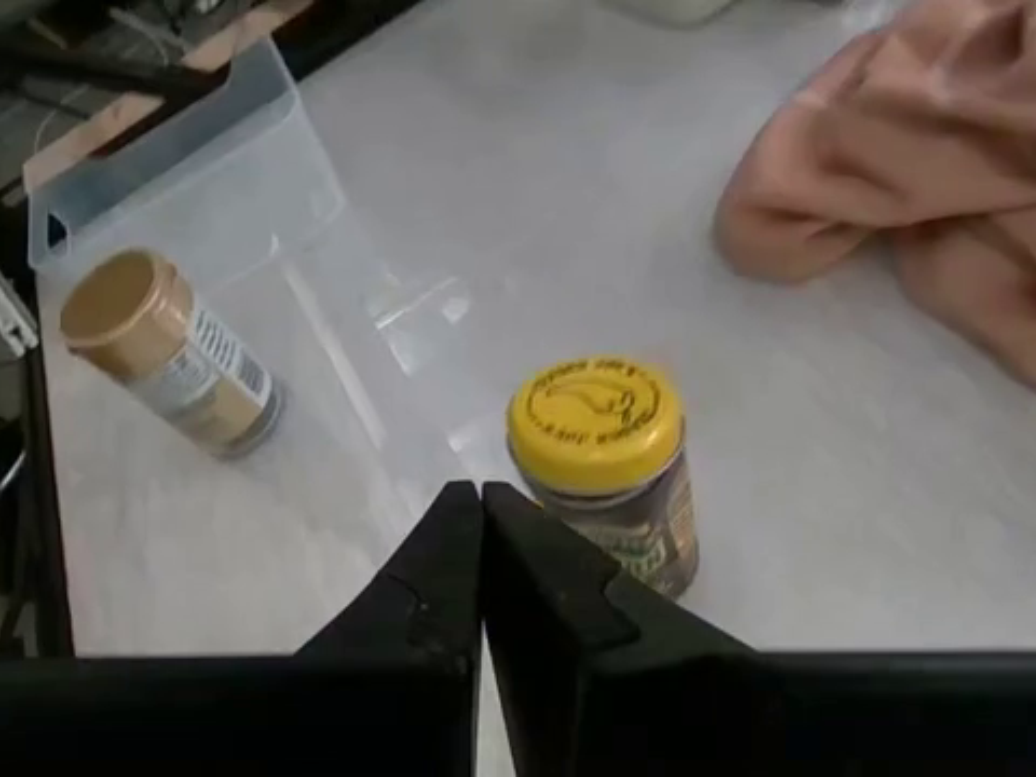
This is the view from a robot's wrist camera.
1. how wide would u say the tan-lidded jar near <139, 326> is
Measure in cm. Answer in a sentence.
In reality, the tan-lidded jar near <139, 326> is 5.3 cm wide.
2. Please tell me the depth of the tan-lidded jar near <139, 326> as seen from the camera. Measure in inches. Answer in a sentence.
The distance between the lens and the tan-lidded jar near <139, 326> is 12.2 in.
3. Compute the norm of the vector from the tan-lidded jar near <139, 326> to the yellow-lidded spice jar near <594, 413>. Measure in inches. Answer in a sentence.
In the real scene, the tan-lidded jar near <139, 326> and the yellow-lidded spice jar near <594, 413> are separated by 8.3 in, point to point.
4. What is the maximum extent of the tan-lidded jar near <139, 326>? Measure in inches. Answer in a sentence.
The maximum extent of the tan-lidded jar near <139, 326> is roughly 4.7 in.
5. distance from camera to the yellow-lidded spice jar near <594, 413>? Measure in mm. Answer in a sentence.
From where the picture was taken, the yellow-lidded spice jar near <594, 413> is about 195 mm away.
